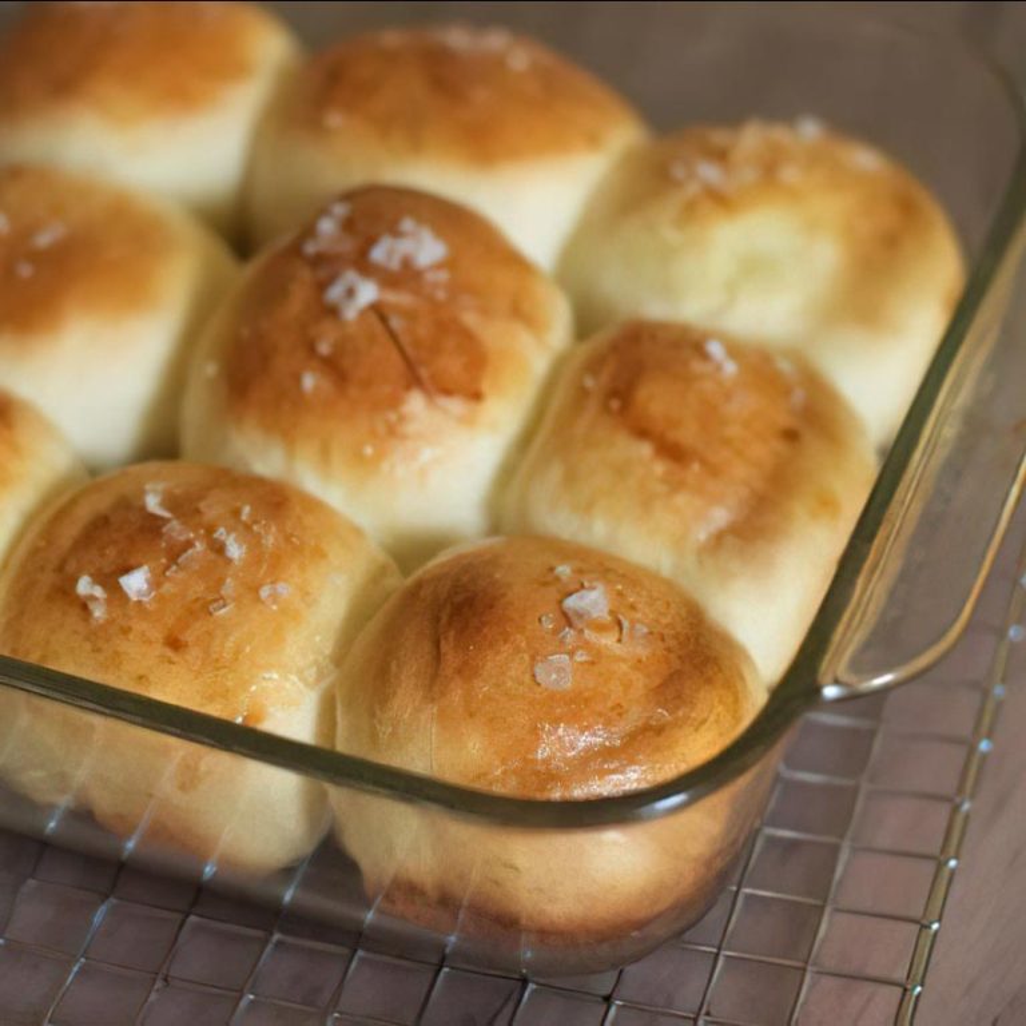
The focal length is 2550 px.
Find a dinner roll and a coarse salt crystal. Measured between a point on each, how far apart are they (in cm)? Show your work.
Dinner roll: at (547, 735), depth ≈ 37.6 cm
Coarse salt crystal: at (409, 247), depth ≈ 45.5 cm
Difference across the image ≈ 8.3 cm
Depth difference = 45.5 − 37.6 = 7.9 cm
Distance = √(difference across the image² + depth difference²) = √(8.3² + 7.9²) = 11.5 cm
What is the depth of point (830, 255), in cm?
47.4
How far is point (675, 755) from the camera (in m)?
0.38
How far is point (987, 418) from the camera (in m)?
0.42
